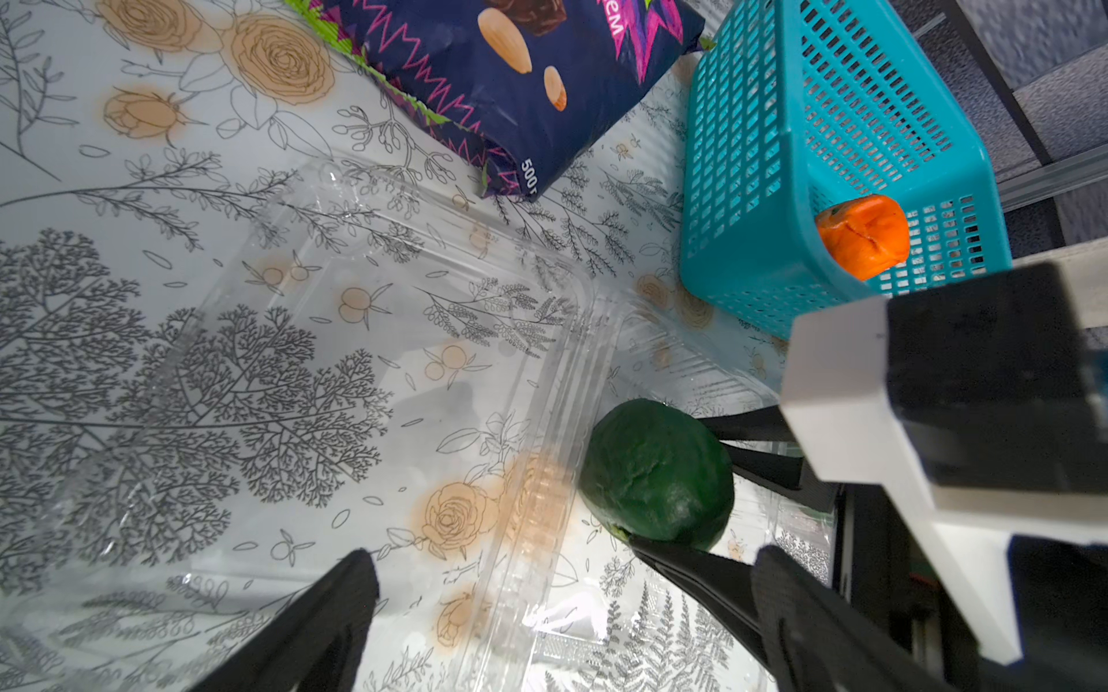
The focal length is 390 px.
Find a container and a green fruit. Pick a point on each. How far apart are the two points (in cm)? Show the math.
Container: pixel (828, 119), depth ≈ 35.9 cm
Green fruit: pixel (655, 481), depth ≈ 15.9 cm
Difference across the image ≈ 32.4 cm
Depth difference = 35.9 − 15.9 = 20.0 cm
Total distance = √(difference across the image² + depth difference²) = √(32.4² + 20.0²) = 38.1 cm
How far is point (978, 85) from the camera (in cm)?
49.5
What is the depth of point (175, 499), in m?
0.129
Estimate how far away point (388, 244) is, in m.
0.179
